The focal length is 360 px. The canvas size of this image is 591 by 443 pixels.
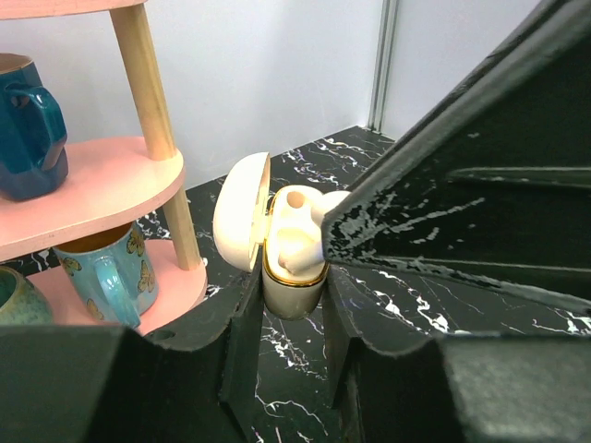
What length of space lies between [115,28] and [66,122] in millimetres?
274

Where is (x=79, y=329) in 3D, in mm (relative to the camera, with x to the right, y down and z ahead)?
(-21, 10, 34)

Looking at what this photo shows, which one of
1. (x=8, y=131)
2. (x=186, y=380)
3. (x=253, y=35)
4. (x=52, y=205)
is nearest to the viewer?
(x=186, y=380)

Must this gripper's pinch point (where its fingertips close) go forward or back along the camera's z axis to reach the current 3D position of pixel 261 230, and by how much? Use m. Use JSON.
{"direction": "back", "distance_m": 0.022}

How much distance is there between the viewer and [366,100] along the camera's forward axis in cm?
94.3

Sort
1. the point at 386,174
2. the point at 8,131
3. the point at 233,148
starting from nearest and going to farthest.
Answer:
the point at 386,174 → the point at 8,131 → the point at 233,148

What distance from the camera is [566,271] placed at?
0.074m

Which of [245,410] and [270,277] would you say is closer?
[245,410]

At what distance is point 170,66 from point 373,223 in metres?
0.601

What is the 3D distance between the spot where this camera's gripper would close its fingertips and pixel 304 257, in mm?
33

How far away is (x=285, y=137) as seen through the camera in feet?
2.685

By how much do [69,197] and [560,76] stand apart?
37.7 centimetres

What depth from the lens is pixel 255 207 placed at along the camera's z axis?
11.7 cm

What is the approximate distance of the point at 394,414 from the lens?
0.171 ft

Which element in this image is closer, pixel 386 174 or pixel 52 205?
pixel 386 174

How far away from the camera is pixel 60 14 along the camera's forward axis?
0.758ft

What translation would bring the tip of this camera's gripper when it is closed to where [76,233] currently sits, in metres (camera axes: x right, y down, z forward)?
(-0.188, -0.012, 0.158)

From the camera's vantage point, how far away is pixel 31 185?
0.322m

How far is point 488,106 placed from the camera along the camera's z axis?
67 millimetres

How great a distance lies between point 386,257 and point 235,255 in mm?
46

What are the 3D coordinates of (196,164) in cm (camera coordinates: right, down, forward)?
(-19.6, -11.7, 69.9)

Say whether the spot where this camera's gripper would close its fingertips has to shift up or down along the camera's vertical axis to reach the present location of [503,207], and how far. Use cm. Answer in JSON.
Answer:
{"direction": "up", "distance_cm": 2.3}

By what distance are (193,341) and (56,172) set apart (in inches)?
13.41

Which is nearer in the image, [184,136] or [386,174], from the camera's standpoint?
[386,174]

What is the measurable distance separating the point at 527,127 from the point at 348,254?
47 millimetres

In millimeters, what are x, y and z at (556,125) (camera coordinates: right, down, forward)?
(47, -18, 64)

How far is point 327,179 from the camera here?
739 millimetres
